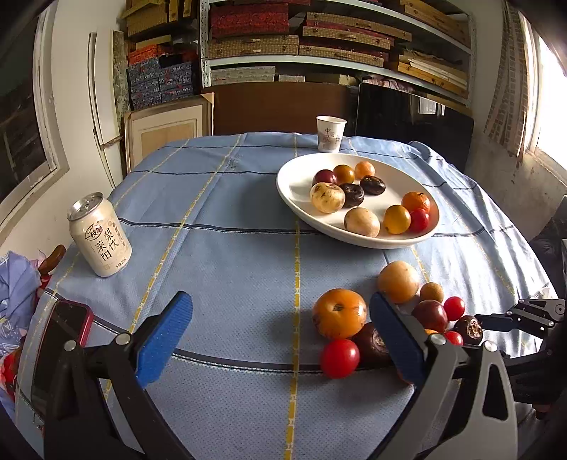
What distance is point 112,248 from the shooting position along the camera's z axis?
0.641 feet

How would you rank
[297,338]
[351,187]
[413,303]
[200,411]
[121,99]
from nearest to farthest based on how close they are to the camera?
[200,411] → [297,338] → [413,303] → [351,187] → [121,99]

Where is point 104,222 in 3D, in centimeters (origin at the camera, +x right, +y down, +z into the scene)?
(-19.0, -1.2, 17.9)

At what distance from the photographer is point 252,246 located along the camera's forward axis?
255mm

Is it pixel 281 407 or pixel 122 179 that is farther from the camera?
pixel 122 179

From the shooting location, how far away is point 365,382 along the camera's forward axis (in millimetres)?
136

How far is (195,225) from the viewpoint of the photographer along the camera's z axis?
28.3 centimetres

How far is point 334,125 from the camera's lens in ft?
1.467

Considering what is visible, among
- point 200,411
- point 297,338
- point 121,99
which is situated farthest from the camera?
point 121,99

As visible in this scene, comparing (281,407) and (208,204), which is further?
(208,204)

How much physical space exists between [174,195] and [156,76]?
4.496ft

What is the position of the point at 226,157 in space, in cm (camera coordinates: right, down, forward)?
(-12.3, -17.2, 46.5)

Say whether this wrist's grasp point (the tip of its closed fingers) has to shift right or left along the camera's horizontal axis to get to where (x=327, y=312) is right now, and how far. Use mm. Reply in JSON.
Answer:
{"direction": "right", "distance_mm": 37}

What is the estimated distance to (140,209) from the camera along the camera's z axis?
0.309 m

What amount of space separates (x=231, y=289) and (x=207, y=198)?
0.180 meters

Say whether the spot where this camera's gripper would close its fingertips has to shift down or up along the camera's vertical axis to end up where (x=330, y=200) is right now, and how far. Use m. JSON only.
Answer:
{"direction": "up", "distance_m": 0.076}

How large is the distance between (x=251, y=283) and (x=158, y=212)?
20.4cm

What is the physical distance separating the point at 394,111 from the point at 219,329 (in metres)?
1.404

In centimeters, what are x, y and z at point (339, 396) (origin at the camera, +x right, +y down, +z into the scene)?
(4.5, 12.6, 12.9)

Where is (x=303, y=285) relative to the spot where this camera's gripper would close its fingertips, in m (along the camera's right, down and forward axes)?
(0.023, 0.017, 0.084)

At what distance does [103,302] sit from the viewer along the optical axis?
0.585 feet

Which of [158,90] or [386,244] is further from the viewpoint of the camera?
[158,90]

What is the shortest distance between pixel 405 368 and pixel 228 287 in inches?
7.07

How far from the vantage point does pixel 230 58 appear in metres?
0.958

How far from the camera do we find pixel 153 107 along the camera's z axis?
3.499 ft

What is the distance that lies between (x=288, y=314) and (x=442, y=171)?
57.7cm

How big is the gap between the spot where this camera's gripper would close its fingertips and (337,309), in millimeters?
58
